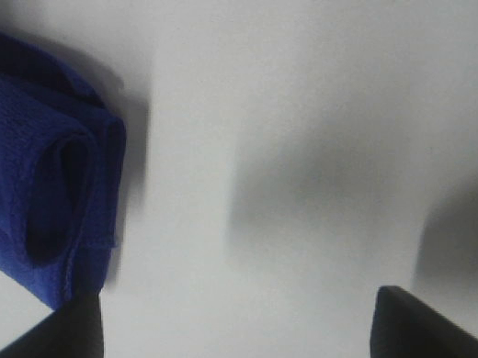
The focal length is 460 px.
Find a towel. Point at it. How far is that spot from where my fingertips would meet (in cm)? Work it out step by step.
Where the fingertips would meet: at (234, 323), depth ≈ 12.0 cm
Towel: at (32, 144), depth ≈ 13.0 cm
Ahead = object depth - fingertip depth = 13.0 - 12.0 = 1.0 cm
Right of the fingertips ≈ -5.7 cm
Down from the fingertips ≈ -4.8 cm
Distance = √(ahead² + right² + down²) = √(1.0² + (-5.7)² + (-4.8)²) = 7.5 cm
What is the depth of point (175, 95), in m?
0.152
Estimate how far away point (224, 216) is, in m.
0.159
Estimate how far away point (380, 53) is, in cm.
12.4
